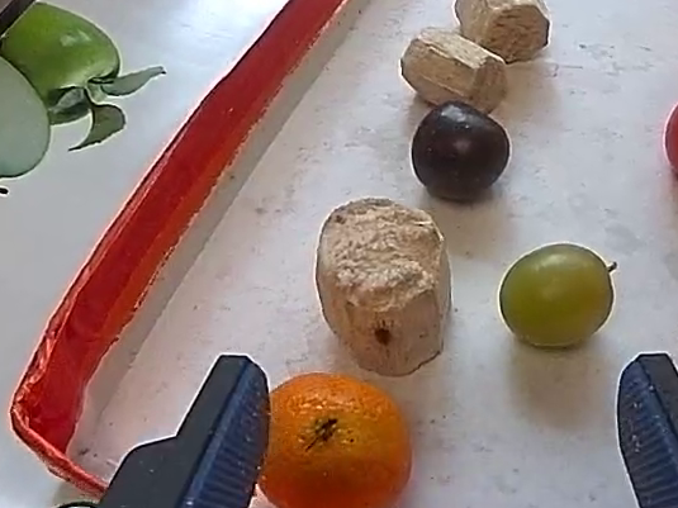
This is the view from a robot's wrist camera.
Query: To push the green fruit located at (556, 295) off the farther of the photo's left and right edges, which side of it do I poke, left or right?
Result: Right
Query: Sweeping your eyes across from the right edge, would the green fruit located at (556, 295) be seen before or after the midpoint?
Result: Before
